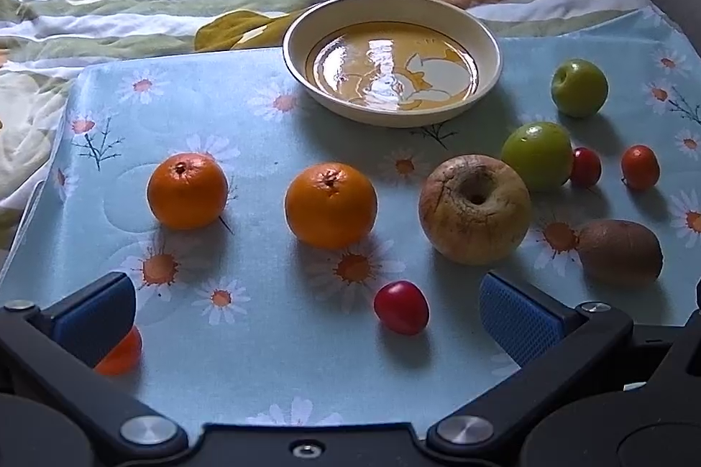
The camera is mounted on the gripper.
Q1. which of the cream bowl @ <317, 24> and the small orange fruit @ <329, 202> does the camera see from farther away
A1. Looks like the cream bowl.

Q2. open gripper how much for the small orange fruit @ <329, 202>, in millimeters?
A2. 59 mm, roughly.

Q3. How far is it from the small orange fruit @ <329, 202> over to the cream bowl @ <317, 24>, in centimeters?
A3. Close to 24 cm.

